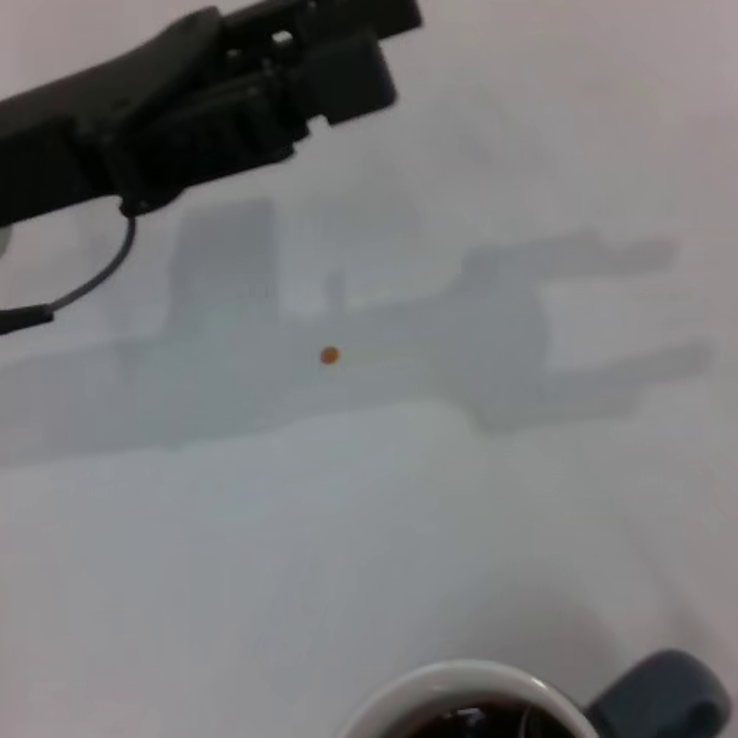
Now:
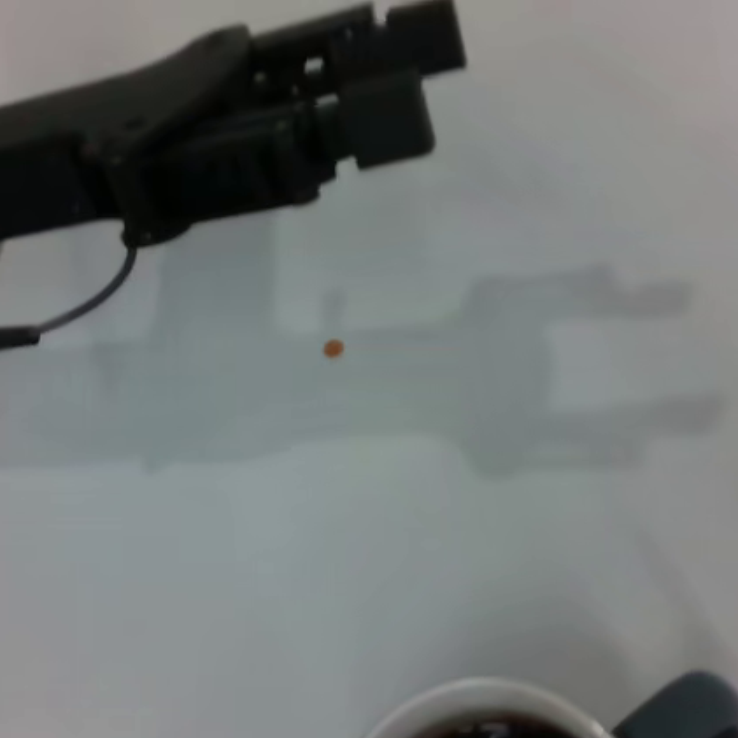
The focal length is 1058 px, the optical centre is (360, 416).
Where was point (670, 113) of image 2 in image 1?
[672, 80]
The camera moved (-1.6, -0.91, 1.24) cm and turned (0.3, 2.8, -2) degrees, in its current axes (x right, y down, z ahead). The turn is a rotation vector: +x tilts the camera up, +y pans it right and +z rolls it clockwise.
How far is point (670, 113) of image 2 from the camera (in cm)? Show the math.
Same point in image 1: (672, 80)
Lens distortion: small
Without the rotation = (672, 80) rotated by (-0.3, -2.8, 2) degrees = (627, 101)
Parallax in x = 627 - 670 = -43 px
Pixels from centre = 627 - 360 = 267 px
Depth = (focal length · move right - pixels from centre · move ahead) / parallax = (1058 · (-1.6) - 267 · 1.24) / (-43) = (-1692.8 - 331.08) / (-43) = -2023.88 / (-43) = 47.1 cm
